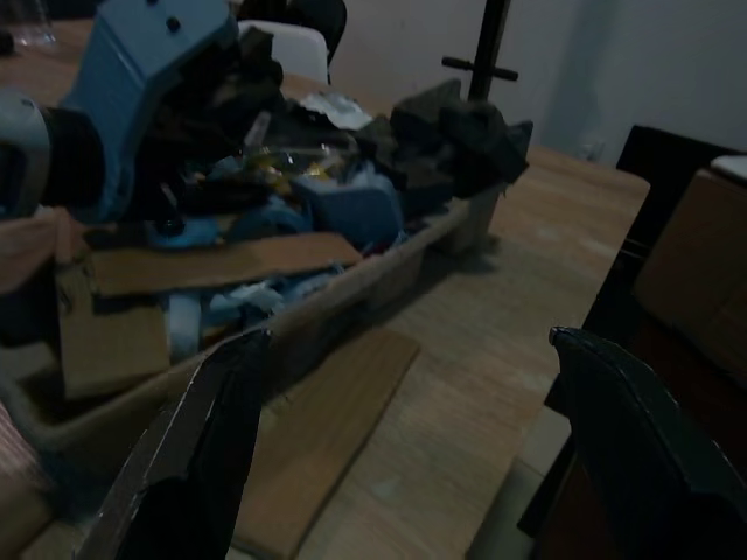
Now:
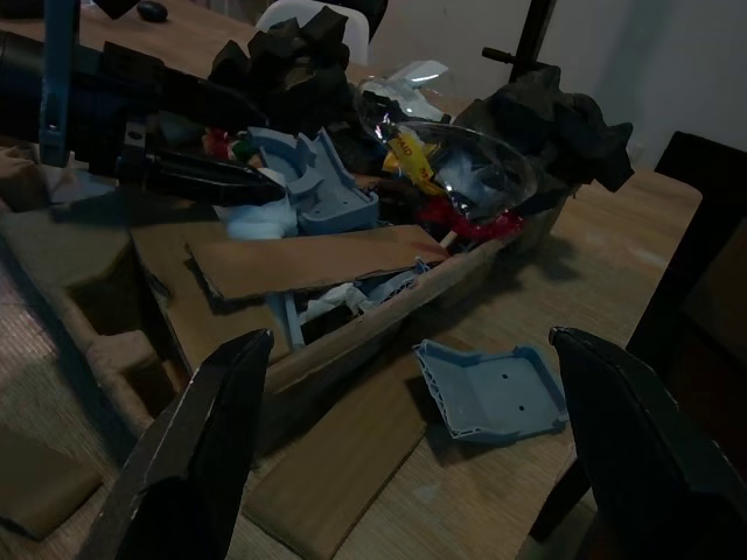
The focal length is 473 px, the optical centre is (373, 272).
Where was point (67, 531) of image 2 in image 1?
[25, 553]
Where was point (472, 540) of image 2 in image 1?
[427, 527]
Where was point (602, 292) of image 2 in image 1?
[554, 284]
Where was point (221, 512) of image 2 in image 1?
on the gripper
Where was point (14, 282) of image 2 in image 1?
out of view
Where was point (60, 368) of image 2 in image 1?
out of view
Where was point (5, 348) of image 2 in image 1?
out of view
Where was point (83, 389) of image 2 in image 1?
hidden
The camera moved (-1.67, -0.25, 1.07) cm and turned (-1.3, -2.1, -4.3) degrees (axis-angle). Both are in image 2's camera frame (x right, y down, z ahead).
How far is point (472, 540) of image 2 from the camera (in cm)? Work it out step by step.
Same point in image 1: (427, 527)
Lens distortion: small
With the camera's turn undone = (427, 527) rotated by (1.3, 2.1, 4.3) degrees = (425, 518)
Parallax in x = 425 - 472 = -47 px
Pixels from centre = 425 - 373 = 52 px
Depth = (focal length · move right - pixels from centre · move ahead) / parallax = (473 · (-1.67) - 52 · 1.07) / (-47) = (-789.91 - 55.64) / (-47) = -845.55 / (-47) = 18.0 cm
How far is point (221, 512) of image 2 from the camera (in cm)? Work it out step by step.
Same point in image 1: it moves with the camera, so can't triangulate
Depth ≈ 7.5 cm
